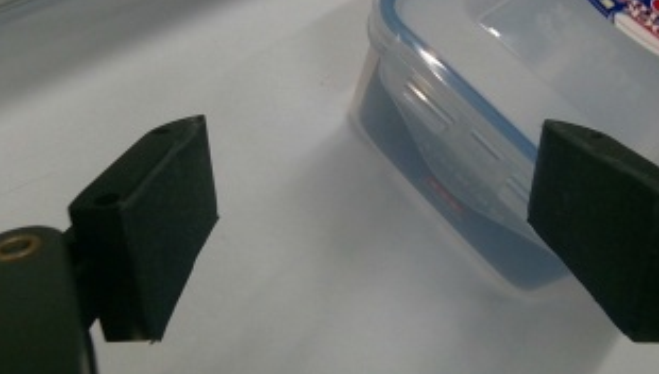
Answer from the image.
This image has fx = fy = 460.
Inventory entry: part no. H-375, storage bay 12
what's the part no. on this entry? H-375
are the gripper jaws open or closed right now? The jaws are open, with a wide gap between them.
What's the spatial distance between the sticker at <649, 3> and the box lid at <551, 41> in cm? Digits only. 5.1
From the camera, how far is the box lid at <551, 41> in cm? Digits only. 14.7
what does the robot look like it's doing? It looks like the gripper is moving in on a clear plastic container, perhaps to pick it up.
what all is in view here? Two black gripper fingers, a clear plastic container with a lid and a colourful label, and a pale surface under it.
